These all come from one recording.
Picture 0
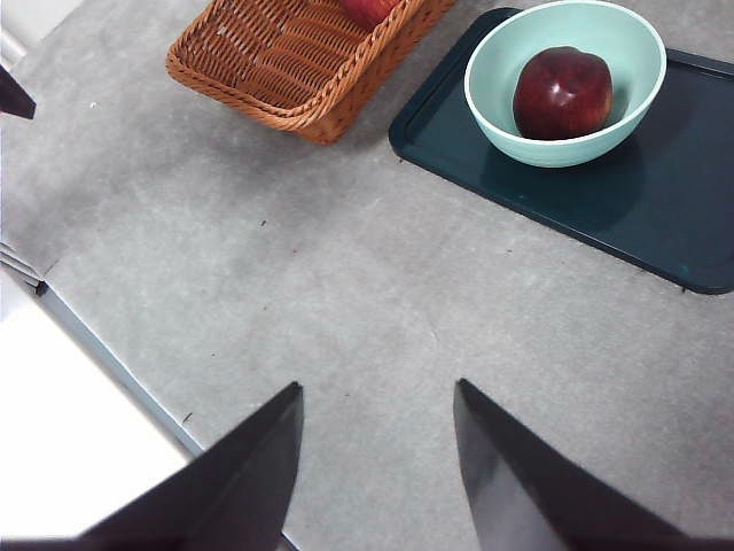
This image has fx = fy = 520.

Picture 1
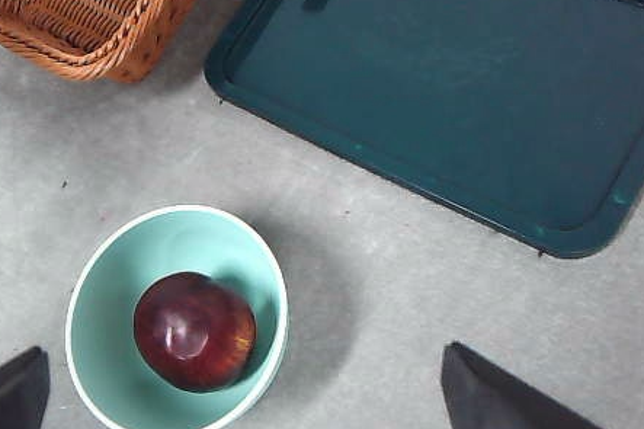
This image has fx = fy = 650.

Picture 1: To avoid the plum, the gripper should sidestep right.
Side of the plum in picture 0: right.
